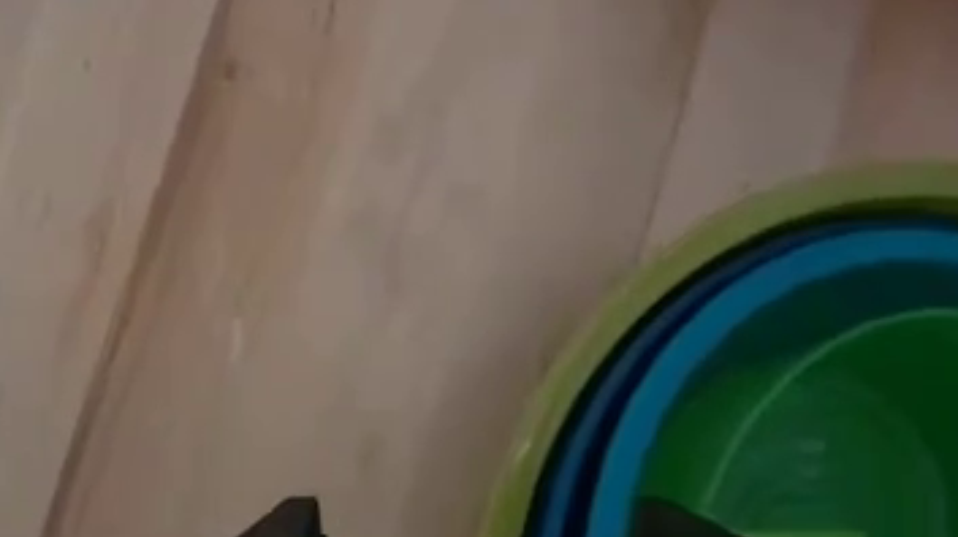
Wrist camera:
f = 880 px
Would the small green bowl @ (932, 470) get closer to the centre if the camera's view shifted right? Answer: yes
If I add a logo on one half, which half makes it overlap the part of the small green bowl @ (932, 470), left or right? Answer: right
